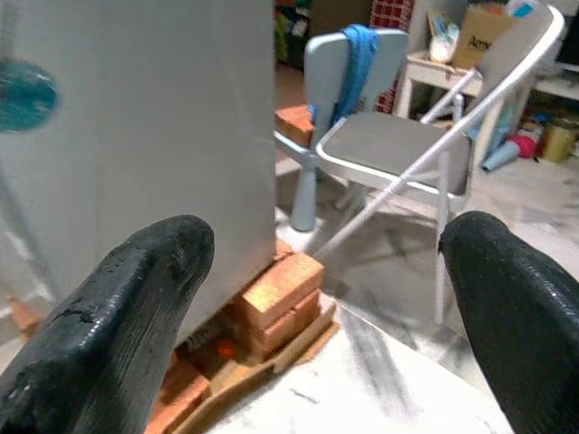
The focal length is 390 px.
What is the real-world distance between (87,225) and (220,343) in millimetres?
583

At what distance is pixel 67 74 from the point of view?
39.6cm

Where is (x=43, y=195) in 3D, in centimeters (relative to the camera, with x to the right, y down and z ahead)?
(-27.4, -2.4, 42.6)

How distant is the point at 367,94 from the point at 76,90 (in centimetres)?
94.5

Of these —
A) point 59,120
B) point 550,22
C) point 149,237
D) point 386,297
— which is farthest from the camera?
point 386,297

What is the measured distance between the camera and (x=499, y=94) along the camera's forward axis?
69.3 cm

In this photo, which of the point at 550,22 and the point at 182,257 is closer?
the point at 182,257

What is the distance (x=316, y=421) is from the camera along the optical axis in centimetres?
84.4

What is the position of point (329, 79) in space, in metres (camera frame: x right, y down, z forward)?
(0.110, -0.381, 1.058)

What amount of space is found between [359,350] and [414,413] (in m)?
0.187

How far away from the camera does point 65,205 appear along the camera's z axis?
45.0cm

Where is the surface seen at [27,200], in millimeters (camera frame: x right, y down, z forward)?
(-284, -18, 415)

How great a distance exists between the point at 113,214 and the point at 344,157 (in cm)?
59.0

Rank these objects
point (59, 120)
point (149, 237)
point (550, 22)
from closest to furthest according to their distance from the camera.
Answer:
point (149, 237) < point (59, 120) < point (550, 22)

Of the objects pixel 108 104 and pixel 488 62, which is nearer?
pixel 108 104

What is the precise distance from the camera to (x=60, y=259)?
47.4 centimetres

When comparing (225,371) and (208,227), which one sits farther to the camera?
(225,371)

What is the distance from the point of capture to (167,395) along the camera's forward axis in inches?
31.88

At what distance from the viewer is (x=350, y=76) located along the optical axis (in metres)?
1.072

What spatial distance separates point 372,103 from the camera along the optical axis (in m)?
1.241

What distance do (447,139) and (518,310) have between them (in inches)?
30.23

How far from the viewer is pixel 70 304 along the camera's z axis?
0.203 ft

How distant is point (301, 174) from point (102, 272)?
1.209 meters
